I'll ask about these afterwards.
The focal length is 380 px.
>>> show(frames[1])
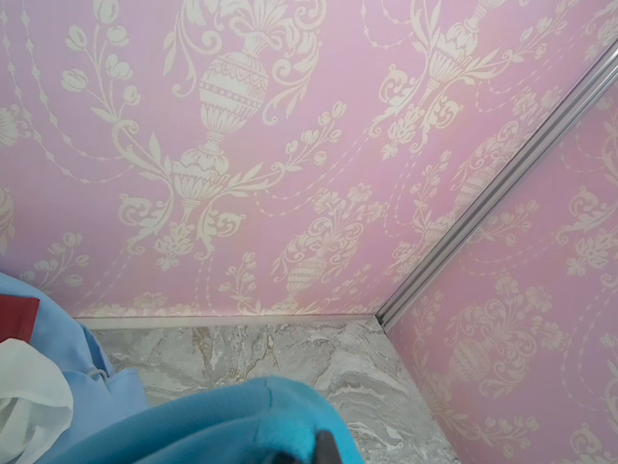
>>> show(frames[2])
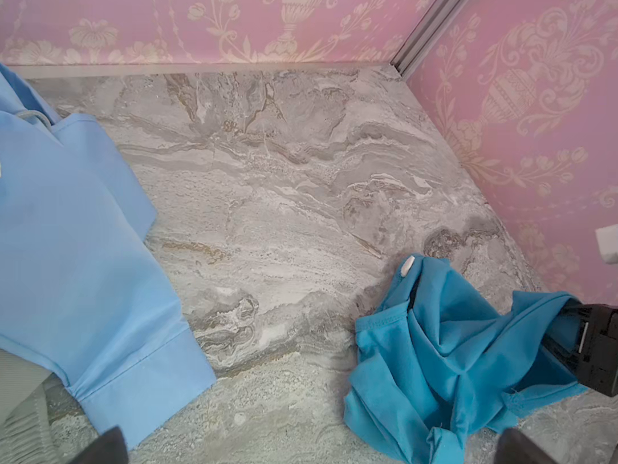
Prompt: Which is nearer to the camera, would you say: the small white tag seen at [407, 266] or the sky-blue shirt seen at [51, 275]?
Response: the sky-blue shirt

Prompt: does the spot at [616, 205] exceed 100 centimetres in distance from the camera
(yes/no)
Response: no

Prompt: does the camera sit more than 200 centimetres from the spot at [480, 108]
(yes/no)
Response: no

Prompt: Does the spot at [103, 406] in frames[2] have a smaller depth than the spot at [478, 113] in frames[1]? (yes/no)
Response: yes

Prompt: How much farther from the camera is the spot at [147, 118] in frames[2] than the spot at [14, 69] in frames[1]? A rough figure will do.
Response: 9 centimetres

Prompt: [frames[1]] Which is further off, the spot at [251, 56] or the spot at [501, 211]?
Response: the spot at [501, 211]

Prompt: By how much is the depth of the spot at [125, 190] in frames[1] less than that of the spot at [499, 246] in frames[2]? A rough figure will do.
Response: 17 centimetres

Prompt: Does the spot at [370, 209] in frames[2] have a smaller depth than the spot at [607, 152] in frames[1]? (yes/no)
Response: yes

